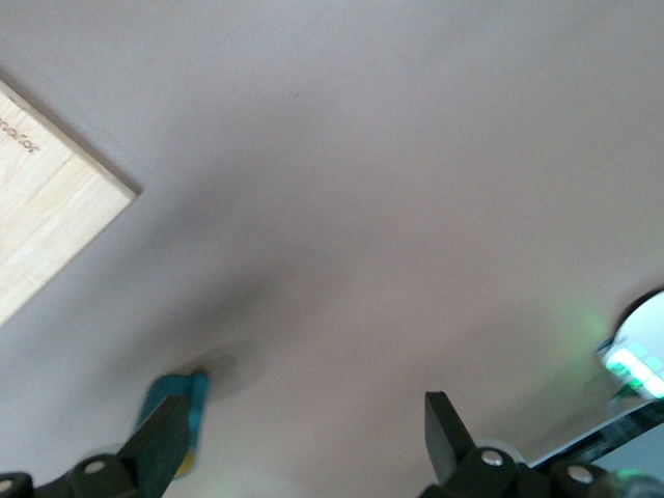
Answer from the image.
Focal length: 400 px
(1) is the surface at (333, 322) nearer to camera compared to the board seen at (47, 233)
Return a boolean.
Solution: false
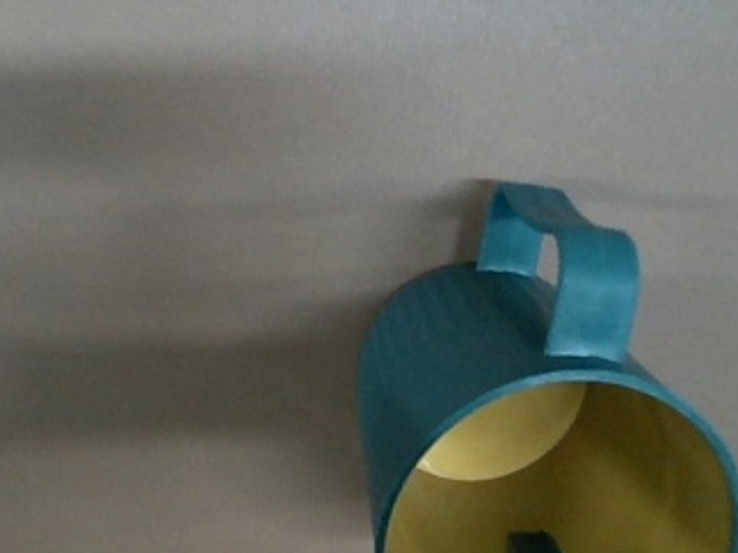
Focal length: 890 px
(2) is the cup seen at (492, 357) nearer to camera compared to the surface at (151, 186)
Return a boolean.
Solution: true
